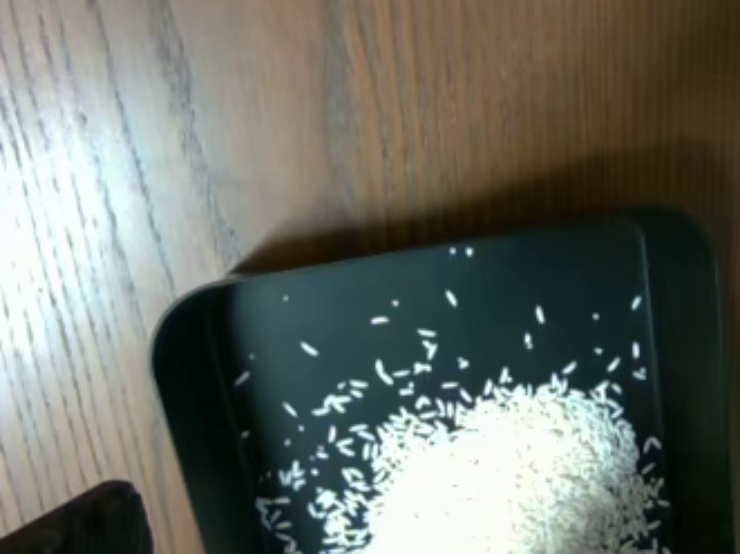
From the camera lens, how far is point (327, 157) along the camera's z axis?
261mm

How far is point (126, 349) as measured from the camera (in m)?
0.278

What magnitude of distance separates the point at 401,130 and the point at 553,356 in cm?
10.5

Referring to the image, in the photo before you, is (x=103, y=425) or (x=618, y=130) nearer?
(x=618, y=130)

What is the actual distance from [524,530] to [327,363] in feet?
0.364

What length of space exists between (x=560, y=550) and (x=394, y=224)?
0.158 metres

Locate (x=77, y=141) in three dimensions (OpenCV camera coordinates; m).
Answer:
(-0.097, -0.046, 0.259)

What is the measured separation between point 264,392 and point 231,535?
0.056m

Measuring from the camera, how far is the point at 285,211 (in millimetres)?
266

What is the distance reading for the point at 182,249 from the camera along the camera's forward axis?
26.9cm

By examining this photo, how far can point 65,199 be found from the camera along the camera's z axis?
264 mm

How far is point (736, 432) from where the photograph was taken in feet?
0.965

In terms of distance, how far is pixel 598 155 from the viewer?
0.263 m

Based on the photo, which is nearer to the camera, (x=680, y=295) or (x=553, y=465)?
(x=680, y=295)

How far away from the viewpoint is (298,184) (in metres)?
0.264

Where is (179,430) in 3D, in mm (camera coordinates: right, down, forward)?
(-63, 52, 259)

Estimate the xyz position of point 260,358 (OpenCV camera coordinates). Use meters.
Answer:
(-0.039, 0.030, 0.278)

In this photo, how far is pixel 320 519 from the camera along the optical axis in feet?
0.972

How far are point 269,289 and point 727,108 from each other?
185mm

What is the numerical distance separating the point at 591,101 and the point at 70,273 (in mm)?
196

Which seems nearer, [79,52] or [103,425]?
[79,52]
